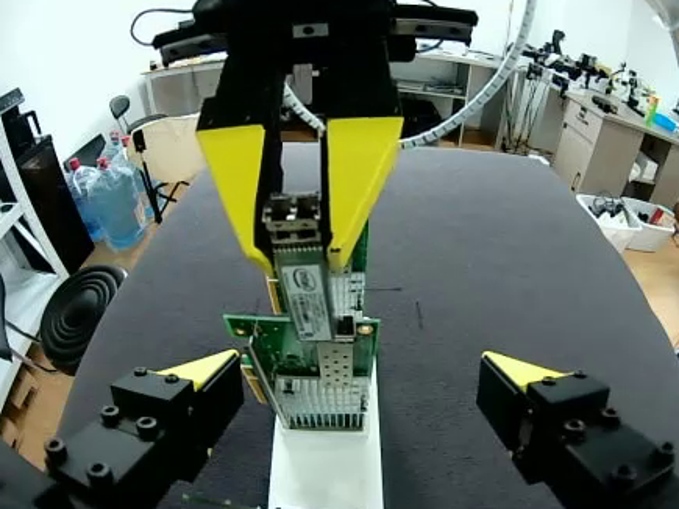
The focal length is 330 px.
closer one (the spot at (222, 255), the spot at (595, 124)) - the spot at (222, 255)
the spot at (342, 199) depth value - 112 millimetres
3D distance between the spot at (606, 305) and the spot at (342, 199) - 386 millimetres
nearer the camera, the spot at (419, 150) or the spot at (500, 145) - the spot at (419, 150)
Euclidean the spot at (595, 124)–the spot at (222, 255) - 1940 millimetres
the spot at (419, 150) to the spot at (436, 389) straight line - 479 millimetres
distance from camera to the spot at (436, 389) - 254 millimetres
